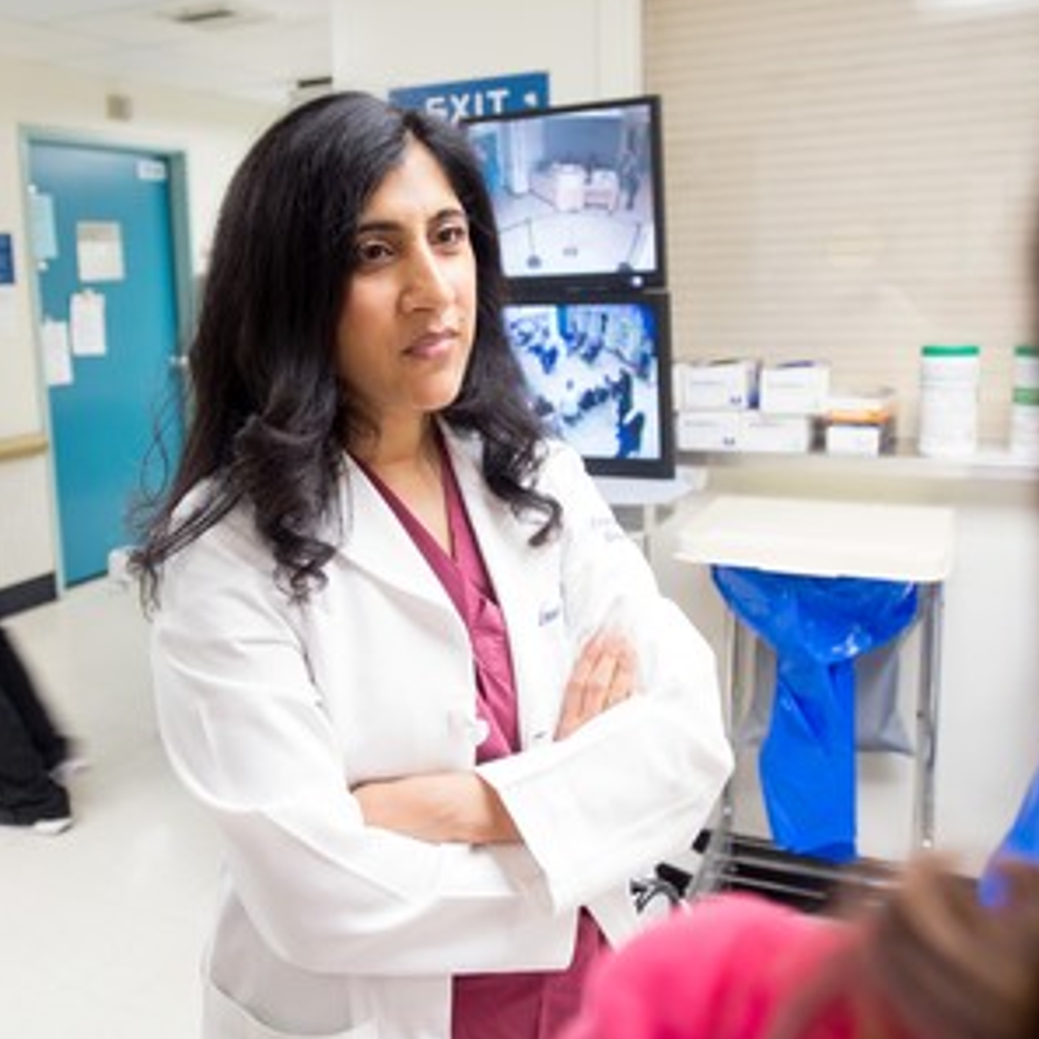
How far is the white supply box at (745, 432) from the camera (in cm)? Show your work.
Endpoints: (675, 429), (814, 432)
True size ~ 32.6 cm
Size in pixels = sqrt((814 - 675)**2 + (432 - 429)**2) = 139 px
Focal length ~ 1110 px
Depth = focal length * true size / size in pixels = 1110 * 32.6 / 139 = 260.3 cm
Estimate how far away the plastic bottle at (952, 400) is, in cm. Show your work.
Endpoints: (950, 344), (947, 457)
True size ~ 24.9 cm
Size in pixels = sqrt((950 - 947)**2 + (457 - 344)**2) = 113 px
Depth = focal length * true size / size in pixels = 1110 * 24.9 / 113 = 244.6 cm
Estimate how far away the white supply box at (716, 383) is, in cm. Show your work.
Endpoints: (675, 386), (757, 386)
True size ~ 19.3 cm
Size in pixels = 757 - 675 = 82 px
Depth = focal length * true size / size in pixels = 1110 * 19.3 / 82 = 261.3 cm
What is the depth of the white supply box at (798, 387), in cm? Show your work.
Endpoints: (757, 389), (831, 389)
True size ~ 17.1 cm
Size in pixels = 831 - 757 = 74 px
Depth = focal length * true size / size in pixels = 1110 * 17.1 / 74 = 256.5 cm
